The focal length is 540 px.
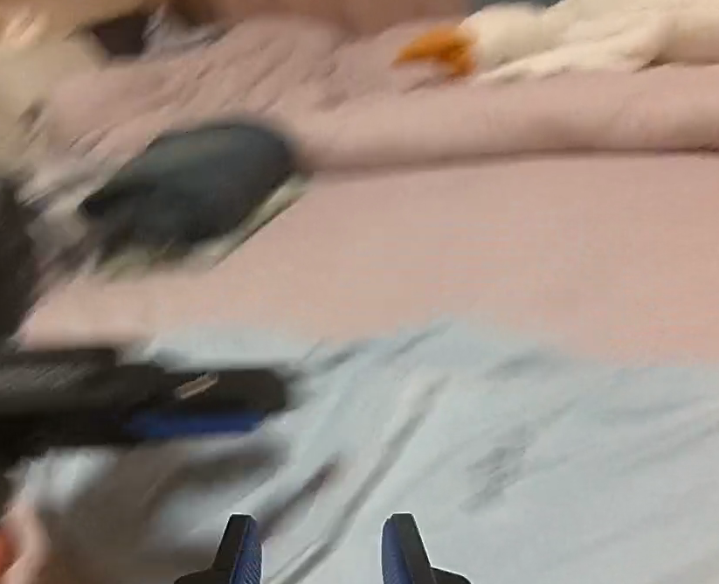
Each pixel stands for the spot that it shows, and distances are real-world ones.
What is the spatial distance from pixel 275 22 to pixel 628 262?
1233 mm

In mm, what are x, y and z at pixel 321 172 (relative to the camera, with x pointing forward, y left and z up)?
(677, 47, 154)

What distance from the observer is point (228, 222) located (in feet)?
1.823

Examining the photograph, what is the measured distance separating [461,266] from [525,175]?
7.24 inches

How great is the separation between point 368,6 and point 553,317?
126.8cm

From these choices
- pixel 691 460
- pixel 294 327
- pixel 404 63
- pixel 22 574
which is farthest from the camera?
pixel 404 63

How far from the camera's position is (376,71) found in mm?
1008

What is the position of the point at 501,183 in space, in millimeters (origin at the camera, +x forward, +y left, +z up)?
(515, -140, 111)

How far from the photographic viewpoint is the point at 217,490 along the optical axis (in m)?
0.248

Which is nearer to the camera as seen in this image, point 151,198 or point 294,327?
point 294,327

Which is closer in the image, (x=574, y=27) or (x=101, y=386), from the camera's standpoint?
(x=101, y=386)

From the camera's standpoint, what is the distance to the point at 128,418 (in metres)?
0.156

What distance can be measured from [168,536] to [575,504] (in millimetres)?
190

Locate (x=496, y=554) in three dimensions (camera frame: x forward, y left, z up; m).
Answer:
(0.180, -0.053, -0.097)

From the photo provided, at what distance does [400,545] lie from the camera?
0.337 ft

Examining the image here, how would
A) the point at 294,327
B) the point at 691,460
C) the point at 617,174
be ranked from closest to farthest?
the point at 691,460 < the point at 294,327 < the point at 617,174

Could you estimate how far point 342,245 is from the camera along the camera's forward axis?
49.3cm

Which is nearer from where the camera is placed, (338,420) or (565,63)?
(338,420)

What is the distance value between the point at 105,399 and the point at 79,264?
0.597 metres

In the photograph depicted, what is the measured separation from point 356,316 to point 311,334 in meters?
0.033

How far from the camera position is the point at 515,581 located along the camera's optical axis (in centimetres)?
16.8

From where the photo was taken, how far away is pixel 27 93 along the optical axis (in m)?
0.911

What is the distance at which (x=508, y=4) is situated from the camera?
113.4 centimetres
